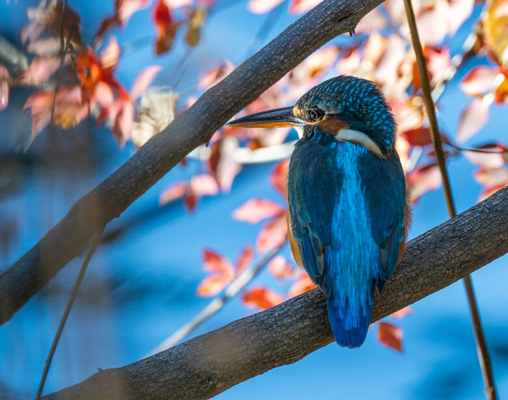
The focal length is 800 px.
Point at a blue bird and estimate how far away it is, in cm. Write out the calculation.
Pixel: (343, 197)
Opposite edges: (331, 79), (359, 345)
Span in the image = √((359 - 331)² + (345 - 79)²) = 267 px
True span ≈ 13.2 cm
Depth = focal length × true span / span in the image = 800 × 13.2 / 267 = 39.6 cm
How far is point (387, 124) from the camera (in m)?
0.420
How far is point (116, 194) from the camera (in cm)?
35.4
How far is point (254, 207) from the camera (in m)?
0.495
